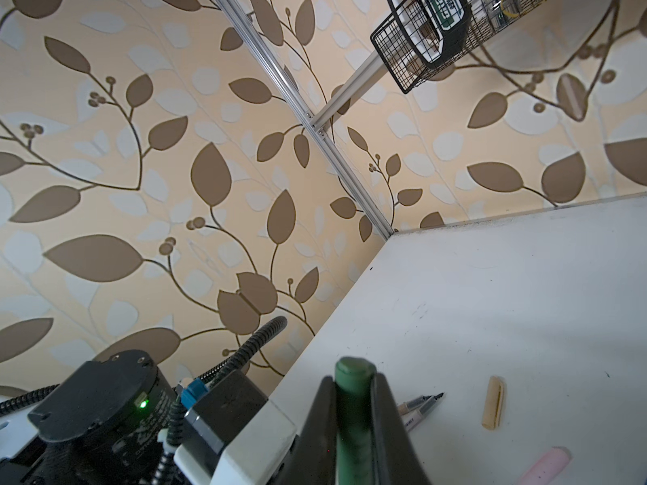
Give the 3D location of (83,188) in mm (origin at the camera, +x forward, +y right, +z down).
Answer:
(636, -504, -109)

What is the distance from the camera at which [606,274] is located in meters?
0.325

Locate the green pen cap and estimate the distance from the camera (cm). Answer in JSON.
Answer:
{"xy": [354, 403], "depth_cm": 8.4}

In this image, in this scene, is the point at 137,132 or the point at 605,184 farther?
the point at 137,132

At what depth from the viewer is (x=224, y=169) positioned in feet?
2.484

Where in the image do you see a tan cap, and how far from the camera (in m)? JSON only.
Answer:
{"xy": [493, 408], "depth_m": 0.306}

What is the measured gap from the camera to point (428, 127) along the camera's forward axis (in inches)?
23.21

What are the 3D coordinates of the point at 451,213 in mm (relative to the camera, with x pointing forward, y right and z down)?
(700, 348, -75)

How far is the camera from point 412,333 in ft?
1.646

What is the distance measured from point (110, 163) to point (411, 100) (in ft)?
2.237

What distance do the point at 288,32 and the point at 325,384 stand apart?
842 millimetres

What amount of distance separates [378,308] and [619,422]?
43.3 centimetres

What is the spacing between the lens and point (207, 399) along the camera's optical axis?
5.49 inches

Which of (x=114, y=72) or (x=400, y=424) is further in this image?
(x=114, y=72)

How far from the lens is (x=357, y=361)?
0.294 feet

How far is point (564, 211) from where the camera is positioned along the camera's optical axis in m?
0.451

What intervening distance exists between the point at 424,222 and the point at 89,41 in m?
0.911

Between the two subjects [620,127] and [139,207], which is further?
[139,207]

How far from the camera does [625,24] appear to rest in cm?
29.9
